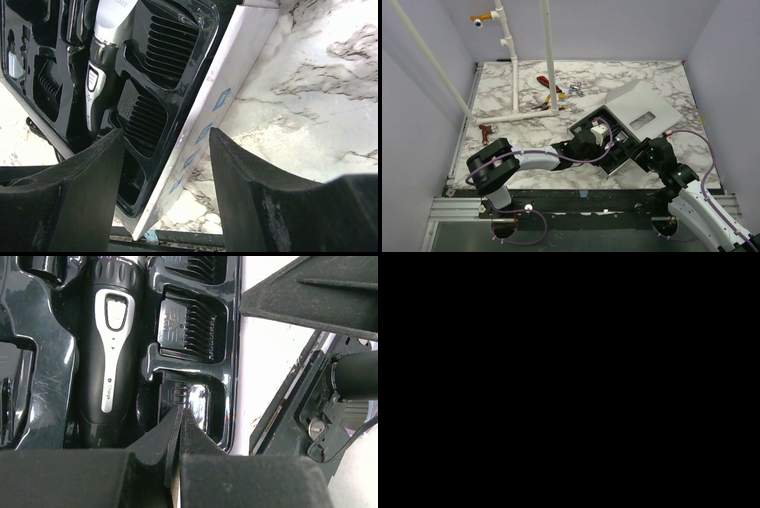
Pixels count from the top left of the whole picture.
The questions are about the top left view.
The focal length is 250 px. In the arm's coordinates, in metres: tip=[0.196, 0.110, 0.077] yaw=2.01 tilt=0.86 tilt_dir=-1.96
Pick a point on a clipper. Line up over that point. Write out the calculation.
Clipper: at (108, 23)
Spot straight below the gripper: (180, 126)
Gap right in the image ~ -0.069 m
Gap up in the image ~ 0.065 m
Image right, in the arm's axes = (cos(yaw), sin(yaw)) = (cos(2.01), sin(2.01)) = (-0.425, 0.905)
Image up, in the arm's axes = (-sin(yaw), cos(yaw)) = (-0.905, -0.425)
Move = gap right * image right + gap up * image up = -0.069 * (-0.425, 0.905) + 0.065 * (-0.905, -0.425) = (-0.030, -0.090) m
Goal = tip + move = (0.196, 0.110) + (-0.030, -0.090) = (0.166, 0.020) m
Distance to move = sqrt((-0.030)**2 + (-0.090)**2) = 0.095 m
Already lined up (within 0.02 m)? 0.095 >= 0.02, so no
